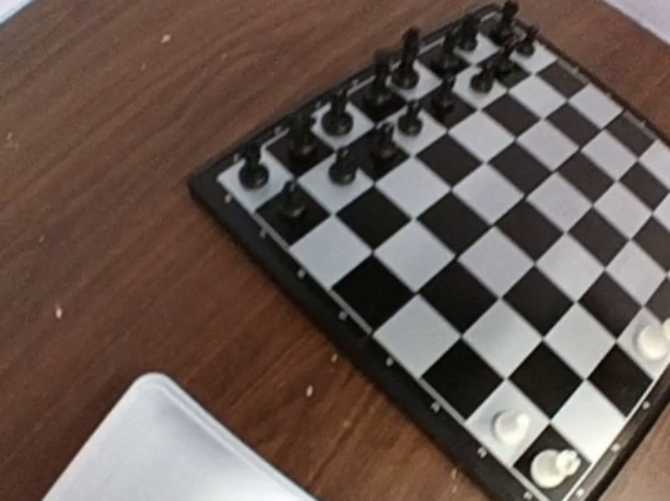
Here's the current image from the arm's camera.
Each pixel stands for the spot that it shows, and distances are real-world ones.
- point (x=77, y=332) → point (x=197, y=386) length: 8 centimeters
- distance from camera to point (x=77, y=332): 29 centimeters
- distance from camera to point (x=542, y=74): 38 centimeters
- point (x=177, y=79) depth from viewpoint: 38 centimeters
